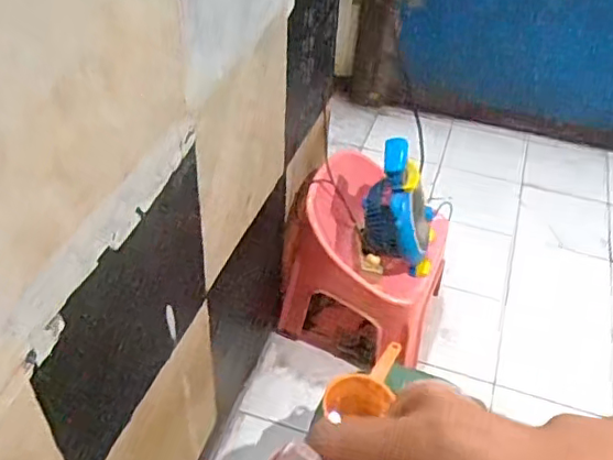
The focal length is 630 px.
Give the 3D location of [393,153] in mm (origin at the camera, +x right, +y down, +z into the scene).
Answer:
(191, -168, 1387)

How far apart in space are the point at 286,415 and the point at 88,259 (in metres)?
0.972

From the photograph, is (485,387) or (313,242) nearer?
(313,242)

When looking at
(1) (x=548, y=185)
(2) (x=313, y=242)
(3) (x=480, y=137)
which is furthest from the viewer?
(3) (x=480, y=137)

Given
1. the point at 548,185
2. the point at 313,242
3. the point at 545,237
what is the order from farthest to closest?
the point at 548,185, the point at 545,237, the point at 313,242

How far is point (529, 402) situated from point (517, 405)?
3.1cm

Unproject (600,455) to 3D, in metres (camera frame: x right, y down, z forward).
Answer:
(0.128, 0.098, 0.276)

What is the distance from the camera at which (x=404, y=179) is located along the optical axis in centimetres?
140.0

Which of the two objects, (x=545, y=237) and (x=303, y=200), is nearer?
(x=303, y=200)

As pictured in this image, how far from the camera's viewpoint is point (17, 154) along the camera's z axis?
0.565 meters

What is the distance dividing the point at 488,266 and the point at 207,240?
1001 mm

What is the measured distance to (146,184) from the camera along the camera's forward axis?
2.611 ft

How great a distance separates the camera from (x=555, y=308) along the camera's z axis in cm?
194.4

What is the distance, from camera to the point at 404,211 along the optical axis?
143.0 cm

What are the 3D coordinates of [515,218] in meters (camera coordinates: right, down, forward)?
(0.694, -0.038, 2.093)

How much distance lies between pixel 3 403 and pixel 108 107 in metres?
0.323

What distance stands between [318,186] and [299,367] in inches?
19.23

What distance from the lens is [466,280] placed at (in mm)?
1859

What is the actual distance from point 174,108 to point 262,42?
0.900 feet

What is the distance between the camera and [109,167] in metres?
0.712

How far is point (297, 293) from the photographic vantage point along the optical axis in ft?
5.191

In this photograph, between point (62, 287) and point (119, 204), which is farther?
point (119, 204)

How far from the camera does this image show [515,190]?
2.189 m
